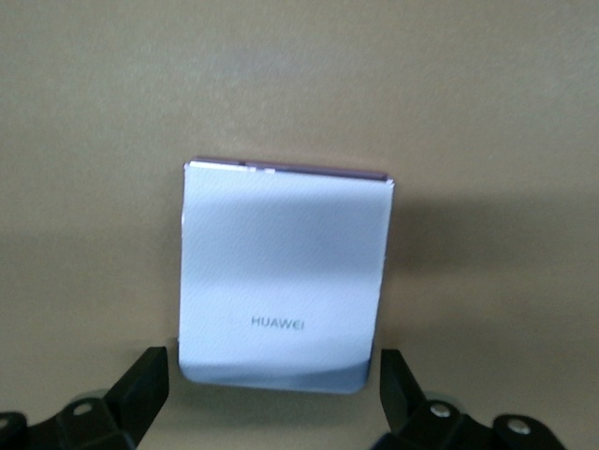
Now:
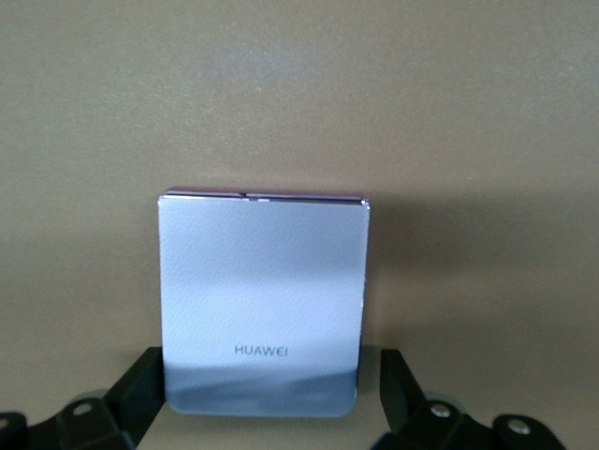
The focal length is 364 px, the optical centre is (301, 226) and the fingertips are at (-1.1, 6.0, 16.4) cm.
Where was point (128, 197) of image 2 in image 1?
[150, 169]
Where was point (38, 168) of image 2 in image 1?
[64, 139]
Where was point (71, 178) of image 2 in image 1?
[94, 150]
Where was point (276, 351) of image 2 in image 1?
[292, 324]
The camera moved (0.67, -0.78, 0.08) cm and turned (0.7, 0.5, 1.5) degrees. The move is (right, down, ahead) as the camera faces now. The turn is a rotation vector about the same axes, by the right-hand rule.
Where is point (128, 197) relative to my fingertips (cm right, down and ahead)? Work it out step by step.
Match in image 1: (150, 169)
Lens distortion: small
With the camera's turn undone = (150, 169) rotated by (-0.7, -0.5, -1.5) degrees = (145, 177)
Shift in y = 177 − 197 = -20 px
Pixels from centre = 177 − 226 = -49 px
Depth = (focal length × move down − pixels from centre × move ahead) ÷ shift = (364 × (-0.78) − (-49) × 0.08) ÷ (-20) = (-283.92 − (-3.92)) ÷ (-20) = -280 ÷ (-20) = 14.0 cm
Right of the camera = (x − centre x) × depth ÷ focal length = (128 − 301) × 14.0 ÷ 364 = -6.7 cm
Down from the camera = (y − centre y) × depth ÷ focal length = (197 − 226) × 14.0 ÷ 364 = -1.1 cm
From the fingertips = (right, down, depth) − fingertips = (-6.7, -1.1, 14.0) − (-1.1, 6.0, 16.4) = (-5.6, -7.1, -2.4) cm
Between the fingers? no
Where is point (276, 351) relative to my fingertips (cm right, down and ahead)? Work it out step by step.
Match in image 1: (292, 324)
Lens distortion: small
With the camera's turn undone = (292, 324) rotated by (-0.7, -0.5, -1.5) degrees = (291, 329)
Shift in y = 329 − 351 = -22 px
Pixels from centre = 329 − 226 = 103 px
Depth = (focal length × move down − pixels from centre × move ahead) ÷ shift = (364 × (-0.78) − 103 × 0.08) ÷ (-22) = (-283.92 − 8.24) ÷ (-22) = -292.16 ÷ (-22) = 13.3 cm
Right of the camera = (x − centre x) × depth ÷ focal length = (276 − 301) × 13.3 ÷ 364 = -0.9 cm
Down from the camera = (y − centre y) × depth ÷ focal length = (351 − 226) × 13.3 ÷ 364 = 4.6 cm
From the fingertips = (right, down, depth) − fingertips = (-0.9, 4.6, 13.3) − (-1.1, 6.0, 16.4) = (0.2, -1.4, -3.1) cm
Between the fingers? maybe
